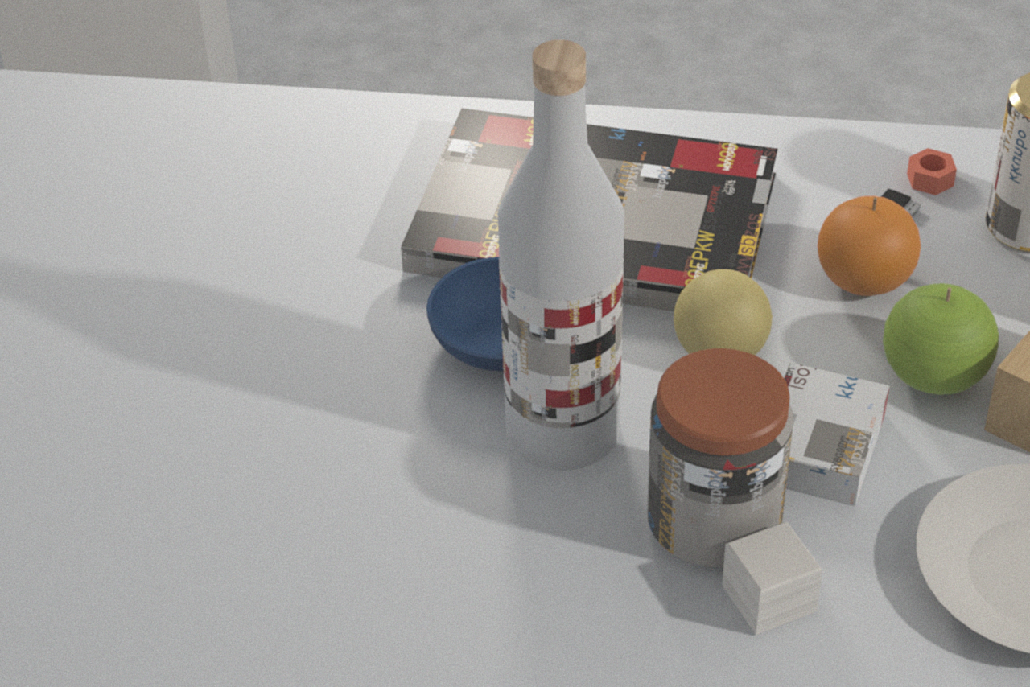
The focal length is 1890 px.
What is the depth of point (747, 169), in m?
1.418
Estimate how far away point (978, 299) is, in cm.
125.0
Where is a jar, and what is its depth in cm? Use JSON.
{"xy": [717, 453], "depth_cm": 110.0}
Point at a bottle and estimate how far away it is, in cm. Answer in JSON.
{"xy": [561, 280], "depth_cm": 112.0}
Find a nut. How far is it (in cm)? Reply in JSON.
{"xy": [931, 171], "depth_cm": 142.3}
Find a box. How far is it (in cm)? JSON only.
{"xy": [832, 431], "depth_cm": 121.6}
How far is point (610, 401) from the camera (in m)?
1.212
